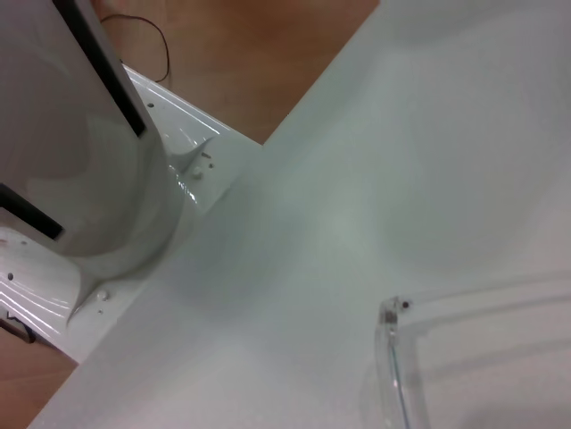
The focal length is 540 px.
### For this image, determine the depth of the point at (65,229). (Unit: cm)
71.2 centimetres

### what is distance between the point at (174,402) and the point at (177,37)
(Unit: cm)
108.7 centimetres

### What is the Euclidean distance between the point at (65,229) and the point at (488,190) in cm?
59.8 centimetres

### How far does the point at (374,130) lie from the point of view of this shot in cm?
26.8 centimetres

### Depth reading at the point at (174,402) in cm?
23.6 centimetres

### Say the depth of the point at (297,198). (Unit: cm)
26.0 centimetres

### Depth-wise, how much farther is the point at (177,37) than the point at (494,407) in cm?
95.9 centimetres

